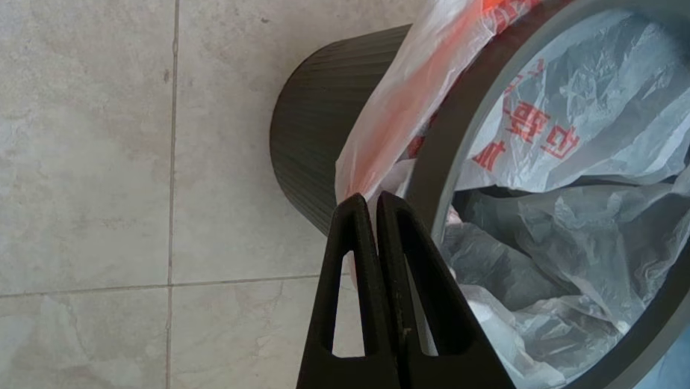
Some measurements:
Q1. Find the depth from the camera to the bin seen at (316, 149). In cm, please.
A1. 36.5 cm.

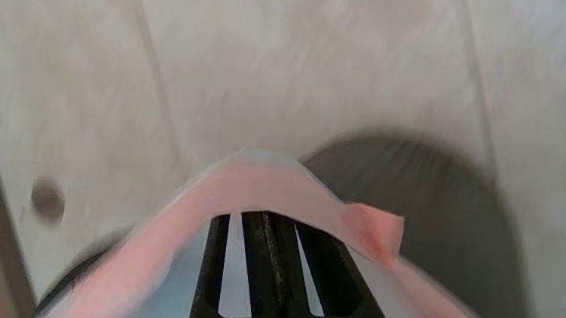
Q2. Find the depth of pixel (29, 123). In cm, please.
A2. 60.5 cm.

